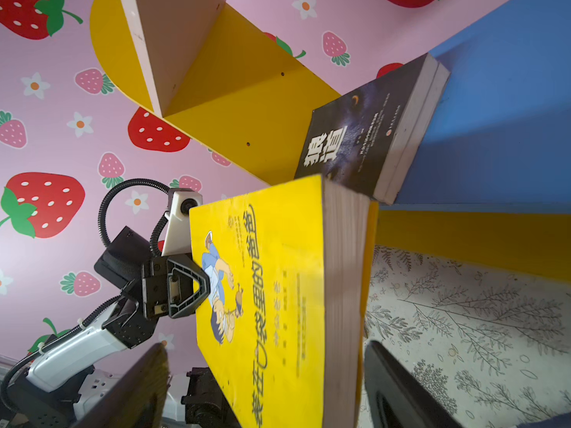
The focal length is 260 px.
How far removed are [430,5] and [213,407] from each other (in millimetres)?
794

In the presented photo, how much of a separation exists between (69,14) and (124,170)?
0.41m

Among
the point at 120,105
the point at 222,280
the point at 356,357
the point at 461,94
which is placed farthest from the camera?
the point at 120,105

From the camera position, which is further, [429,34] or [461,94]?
[429,34]

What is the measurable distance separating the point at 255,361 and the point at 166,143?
0.74 metres

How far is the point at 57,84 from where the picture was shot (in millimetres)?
648

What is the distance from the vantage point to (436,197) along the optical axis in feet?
0.73

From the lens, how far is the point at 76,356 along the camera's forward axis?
1.260 ft

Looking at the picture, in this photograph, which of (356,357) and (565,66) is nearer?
(356,357)

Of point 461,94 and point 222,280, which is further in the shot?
point 461,94

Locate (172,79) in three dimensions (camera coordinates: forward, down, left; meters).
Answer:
(0.318, -0.160, 0.144)

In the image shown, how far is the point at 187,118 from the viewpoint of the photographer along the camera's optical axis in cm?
37.9

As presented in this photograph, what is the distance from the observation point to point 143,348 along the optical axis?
0.75 m

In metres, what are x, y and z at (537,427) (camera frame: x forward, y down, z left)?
(0.212, 0.149, -0.187)

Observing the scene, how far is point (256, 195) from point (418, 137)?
0.20m

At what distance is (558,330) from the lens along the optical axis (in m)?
0.24

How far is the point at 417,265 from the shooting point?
15.10 inches

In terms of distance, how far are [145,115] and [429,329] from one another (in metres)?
0.81

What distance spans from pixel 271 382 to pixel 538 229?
294mm

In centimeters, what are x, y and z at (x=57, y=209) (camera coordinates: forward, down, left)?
(65.9, -1.0, 62.0)

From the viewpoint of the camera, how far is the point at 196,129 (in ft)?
1.26

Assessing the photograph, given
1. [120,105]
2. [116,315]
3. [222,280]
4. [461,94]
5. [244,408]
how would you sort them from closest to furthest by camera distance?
[244,408], [222,280], [461,94], [116,315], [120,105]

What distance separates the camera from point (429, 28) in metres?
0.51
